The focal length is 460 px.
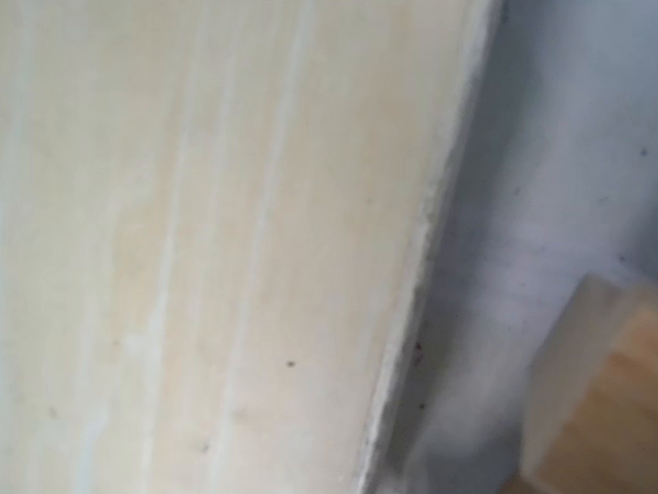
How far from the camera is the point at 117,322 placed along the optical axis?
0.281 ft

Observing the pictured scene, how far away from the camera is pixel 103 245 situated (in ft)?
0.28

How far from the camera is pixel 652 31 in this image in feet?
0.21

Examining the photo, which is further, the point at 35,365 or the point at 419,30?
the point at 35,365

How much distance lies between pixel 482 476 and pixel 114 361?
0.241 ft

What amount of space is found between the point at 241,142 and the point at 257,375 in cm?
3.6

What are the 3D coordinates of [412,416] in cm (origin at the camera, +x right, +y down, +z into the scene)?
(1.8, 3.3, 9.1)

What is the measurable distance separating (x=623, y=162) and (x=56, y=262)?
0.320 ft

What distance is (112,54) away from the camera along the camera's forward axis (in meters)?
0.08

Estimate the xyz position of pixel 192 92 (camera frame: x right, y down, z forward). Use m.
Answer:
(-0.020, -0.021, 0.075)

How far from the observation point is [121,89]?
0.260 feet

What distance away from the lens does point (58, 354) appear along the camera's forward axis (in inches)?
3.60

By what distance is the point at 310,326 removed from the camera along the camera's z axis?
8.0cm

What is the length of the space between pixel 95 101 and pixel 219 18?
0.03m

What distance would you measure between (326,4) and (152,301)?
0.05m

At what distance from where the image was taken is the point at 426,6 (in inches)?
2.57

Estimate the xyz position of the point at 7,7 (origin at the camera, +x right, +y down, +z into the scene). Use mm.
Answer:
(-49, -34, 84)

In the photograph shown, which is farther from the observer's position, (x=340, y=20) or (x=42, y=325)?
(x=42, y=325)

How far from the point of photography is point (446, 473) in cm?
8.9

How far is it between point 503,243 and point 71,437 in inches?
3.53
